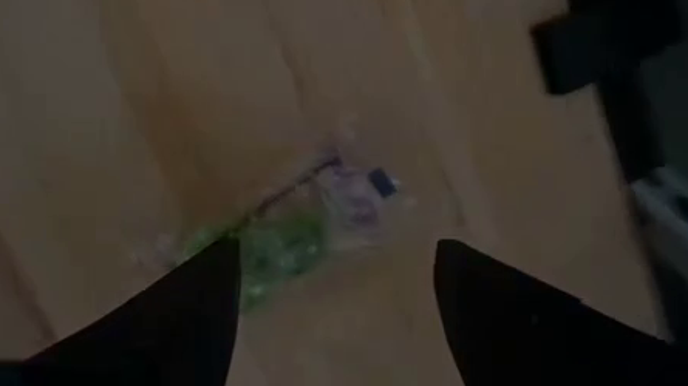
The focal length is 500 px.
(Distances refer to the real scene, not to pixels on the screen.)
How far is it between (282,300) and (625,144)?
0.484 ft

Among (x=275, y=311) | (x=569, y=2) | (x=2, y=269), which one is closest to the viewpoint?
(x=2, y=269)

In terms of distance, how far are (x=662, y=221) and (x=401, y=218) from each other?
103 mm

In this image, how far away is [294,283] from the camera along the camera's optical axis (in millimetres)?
164

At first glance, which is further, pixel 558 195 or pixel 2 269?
pixel 558 195

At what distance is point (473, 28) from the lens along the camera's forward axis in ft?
0.581

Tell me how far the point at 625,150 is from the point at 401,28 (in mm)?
106

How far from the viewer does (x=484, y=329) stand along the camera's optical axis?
8.7 centimetres

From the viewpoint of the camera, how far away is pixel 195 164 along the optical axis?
14.9cm

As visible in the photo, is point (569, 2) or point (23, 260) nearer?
point (23, 260)

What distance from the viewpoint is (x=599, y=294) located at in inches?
8.36

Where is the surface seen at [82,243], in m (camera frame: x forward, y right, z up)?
(0.140, -0.076, -0.015)

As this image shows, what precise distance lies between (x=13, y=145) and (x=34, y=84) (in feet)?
0.060

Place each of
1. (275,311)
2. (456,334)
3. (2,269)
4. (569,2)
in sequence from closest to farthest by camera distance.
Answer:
(456,334), (2,269), (275,311), (569,2)

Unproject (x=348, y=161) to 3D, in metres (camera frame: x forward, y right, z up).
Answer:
(0.166, 0.001, 0.011)

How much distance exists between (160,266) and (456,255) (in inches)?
3.62

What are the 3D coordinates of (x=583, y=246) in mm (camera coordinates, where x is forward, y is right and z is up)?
(207, 94, -21)

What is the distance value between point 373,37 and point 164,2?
67 millimetres

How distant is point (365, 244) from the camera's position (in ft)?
0.565

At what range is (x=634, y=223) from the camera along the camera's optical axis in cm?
20.7

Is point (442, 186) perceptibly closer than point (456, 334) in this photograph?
No

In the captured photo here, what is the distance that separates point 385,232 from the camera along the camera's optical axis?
0.174m

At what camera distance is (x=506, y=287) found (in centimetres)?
8.4
